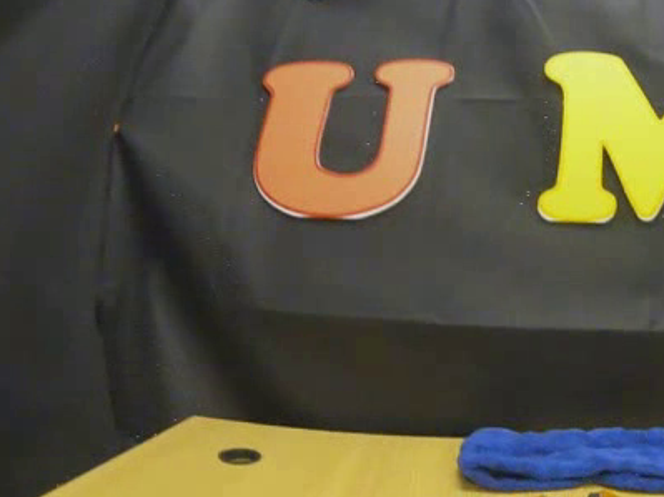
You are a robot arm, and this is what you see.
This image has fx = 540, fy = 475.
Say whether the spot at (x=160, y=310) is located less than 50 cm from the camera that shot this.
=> No.
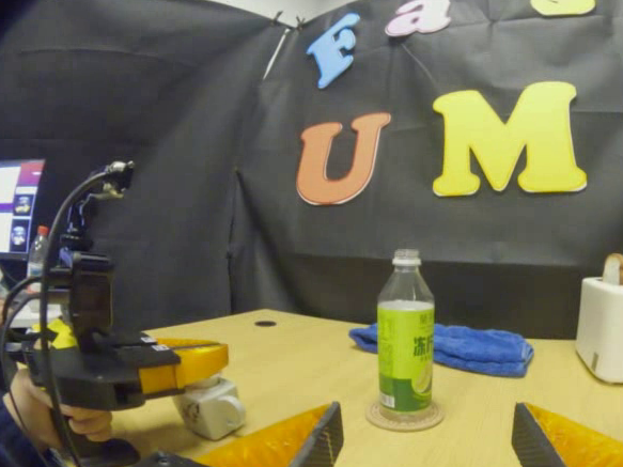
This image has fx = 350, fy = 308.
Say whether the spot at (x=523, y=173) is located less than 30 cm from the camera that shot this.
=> No.
